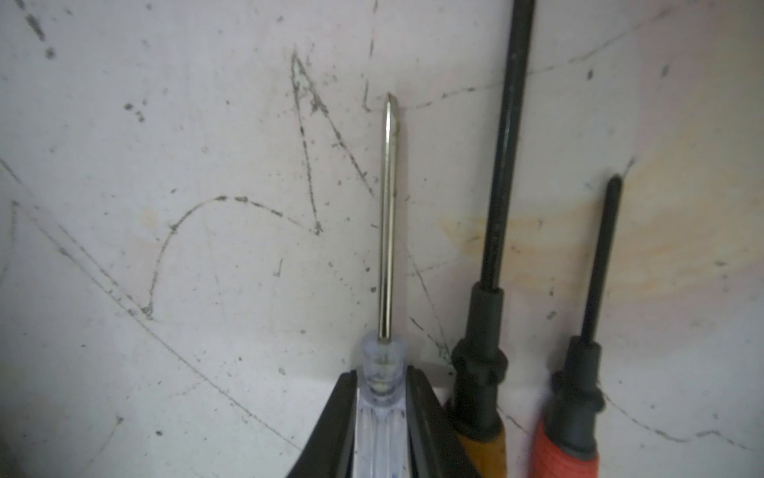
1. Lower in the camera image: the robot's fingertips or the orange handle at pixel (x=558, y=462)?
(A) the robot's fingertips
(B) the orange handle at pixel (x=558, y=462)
B
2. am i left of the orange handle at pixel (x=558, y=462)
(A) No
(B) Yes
B
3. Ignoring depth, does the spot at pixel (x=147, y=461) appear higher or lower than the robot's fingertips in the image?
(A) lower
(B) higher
A
